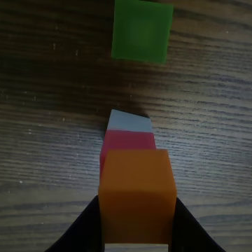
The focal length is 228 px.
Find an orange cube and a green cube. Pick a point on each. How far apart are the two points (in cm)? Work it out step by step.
Orange cube: pixel (136, 196), depth: about 7.7 cm
Green cube: pixel (141, 29), depth: about 10.2 cm
Difference across the image: about 6.7 cm
Depth difference = 10.2 - 7.7 = 2.5 cm
Straight-line distance = sqrt(difference across the image^2 + depth difference^2) = sqrt(6.7^2 + 2.5^2) = 7.2 cm
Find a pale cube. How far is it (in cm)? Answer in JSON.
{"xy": [129, 120], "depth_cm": 13.5}
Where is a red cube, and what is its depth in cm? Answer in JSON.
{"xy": [127, 142], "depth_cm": 11.0}
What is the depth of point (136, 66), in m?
0.134
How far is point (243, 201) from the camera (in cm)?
17.4
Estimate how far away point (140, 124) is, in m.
0.134
